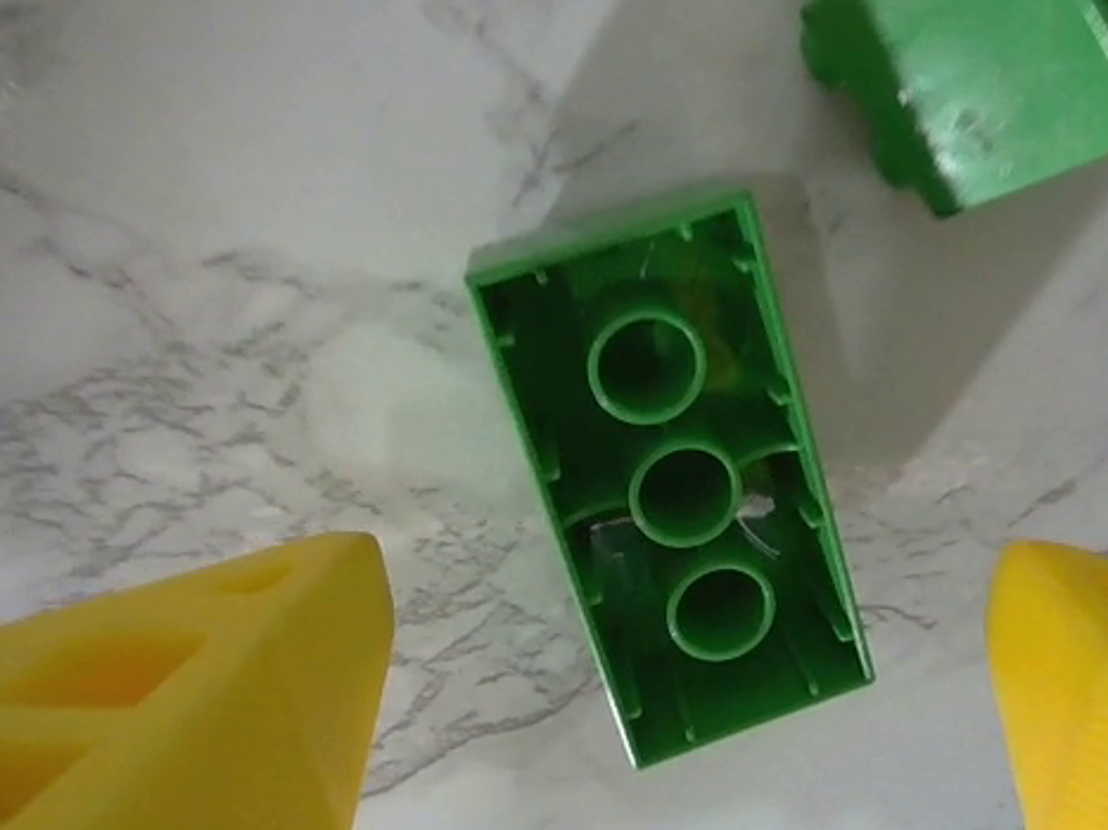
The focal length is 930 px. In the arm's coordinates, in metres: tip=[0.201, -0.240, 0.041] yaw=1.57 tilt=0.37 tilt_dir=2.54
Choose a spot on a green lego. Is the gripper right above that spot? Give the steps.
Green lego: at (1002, 36)
Going straight down, the gripper lands at: (668, 533)
Gap right in the picture ≈ 0.035 m
Gap up in the picture ≈ 0.055 m
Picture right, in the arm's axes = (cos(yaw), sin(yaw)) = (cos(1.57), sin(1.57)) = (0.001, 1.000)
Picture up, in the arm's axes = (-sin(yaw), cos(yaw)) = (-1.000, 0.001)
Move = gap right * picture right + gap up * picture up = 0.035 * (0.001, 1.000) + 0.055 * (-1.000, 0.001) = (-0.055, 0.035) m
Target = tip + move = (0.201, -0.240) + (-0.055, 0.035) = (0.146, -0.205) m
Distance to move = sqrt((-0.055)^2 + 0.035^2) = 0.065 m
Lined up (within 0.02 m)? 0.065 >= 0.02, so no
